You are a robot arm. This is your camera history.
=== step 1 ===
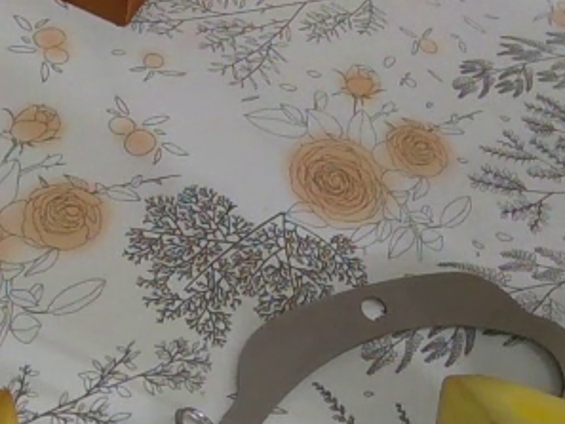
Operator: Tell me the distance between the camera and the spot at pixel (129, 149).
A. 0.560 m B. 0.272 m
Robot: B
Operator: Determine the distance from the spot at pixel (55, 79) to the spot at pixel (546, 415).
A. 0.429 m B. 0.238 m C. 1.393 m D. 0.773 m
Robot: B
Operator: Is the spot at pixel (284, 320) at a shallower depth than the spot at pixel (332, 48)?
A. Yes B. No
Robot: A
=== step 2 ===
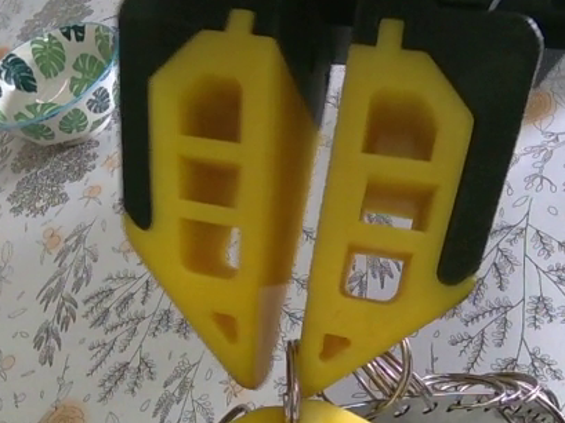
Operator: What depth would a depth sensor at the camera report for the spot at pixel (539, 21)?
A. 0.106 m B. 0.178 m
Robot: A
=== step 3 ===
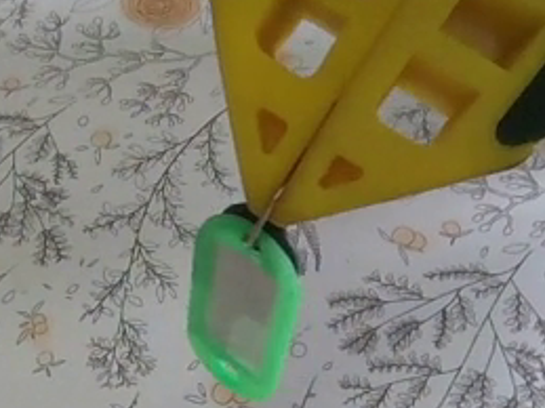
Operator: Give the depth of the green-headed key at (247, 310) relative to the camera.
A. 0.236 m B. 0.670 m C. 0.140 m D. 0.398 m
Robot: C
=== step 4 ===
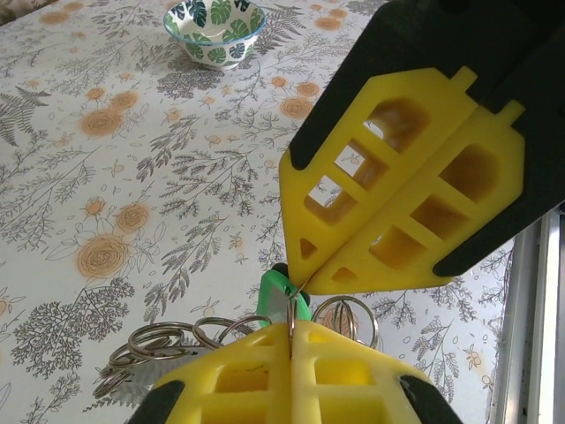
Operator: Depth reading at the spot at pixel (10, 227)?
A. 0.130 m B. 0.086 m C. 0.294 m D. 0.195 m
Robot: C
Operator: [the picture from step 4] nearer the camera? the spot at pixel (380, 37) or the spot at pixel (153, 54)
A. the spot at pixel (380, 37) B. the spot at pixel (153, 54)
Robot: A
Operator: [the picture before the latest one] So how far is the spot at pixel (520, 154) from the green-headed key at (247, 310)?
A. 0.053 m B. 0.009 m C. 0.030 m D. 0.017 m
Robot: A
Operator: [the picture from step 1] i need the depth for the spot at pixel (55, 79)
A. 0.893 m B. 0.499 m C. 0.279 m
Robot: C
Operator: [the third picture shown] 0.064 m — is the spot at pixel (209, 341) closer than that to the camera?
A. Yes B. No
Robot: B
